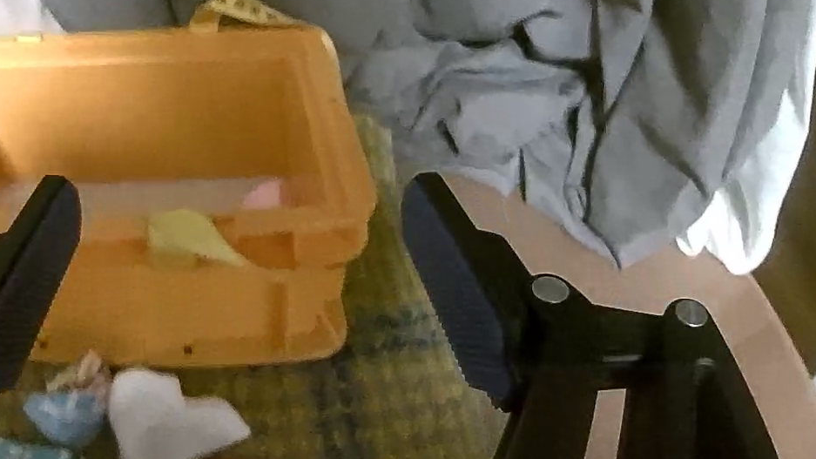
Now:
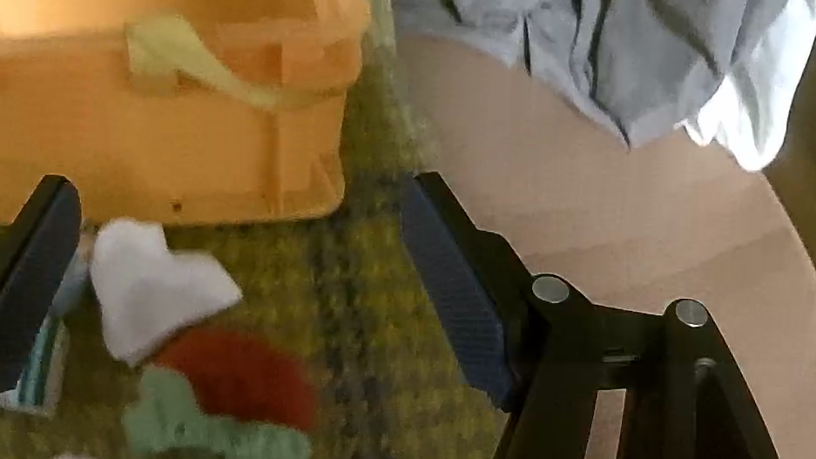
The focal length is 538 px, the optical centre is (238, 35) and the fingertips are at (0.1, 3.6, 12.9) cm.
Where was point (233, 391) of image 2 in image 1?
out of view
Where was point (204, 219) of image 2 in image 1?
[214, 363]
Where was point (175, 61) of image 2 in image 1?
[192, 248]
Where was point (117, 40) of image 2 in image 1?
[137, 229]
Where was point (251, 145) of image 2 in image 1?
[259, 298]
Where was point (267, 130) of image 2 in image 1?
[276, 289]
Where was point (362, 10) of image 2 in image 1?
[366, 186]
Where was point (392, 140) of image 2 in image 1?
[393, 281]
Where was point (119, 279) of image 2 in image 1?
[136, 422]
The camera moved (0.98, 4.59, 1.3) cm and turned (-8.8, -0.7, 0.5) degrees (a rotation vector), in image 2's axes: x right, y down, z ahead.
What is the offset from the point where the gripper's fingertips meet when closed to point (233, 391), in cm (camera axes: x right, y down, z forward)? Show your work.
Match in image 1: out of view, so can't triangulate
Estimated depth ≈ 17.4 cm
Right of the camera ≈ -0.2 cm
Down from the camera ≈ 13.7 cm
From the fingertips = (right, down, depth) - fingertips = (-0.2, 13.7, 17.4) - (0.1, 3.6, 12.9) = (-0.3, 10.1, 4.5) cm
If I closed now, would that point be between the fingertips? no
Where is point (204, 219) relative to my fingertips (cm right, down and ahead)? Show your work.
Match in image 1: (214, 363)
Lens distortion: too large to triangulate
Estimated depth ≈ 29.6 cm
Right of the camera ≈ -1.9 cm
Down from the camera ≈ 10.6 cm
From the fingertips = (right, down, depth) - fingertips = (-1.9, 10.6, 29.6) - (0.1, 3.6, 12.9) = (-2.0, 7.0, 16.7) cm
If I closed now, would that point be between the fingertips? no
